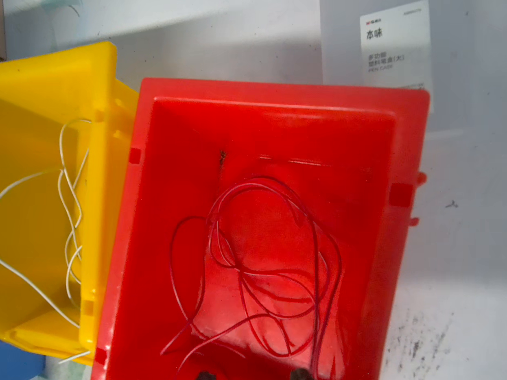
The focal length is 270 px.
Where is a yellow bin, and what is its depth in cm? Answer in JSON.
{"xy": [18, 101], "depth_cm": 18.5}
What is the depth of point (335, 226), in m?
0.173
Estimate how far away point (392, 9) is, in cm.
15.1
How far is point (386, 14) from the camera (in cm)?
15.2
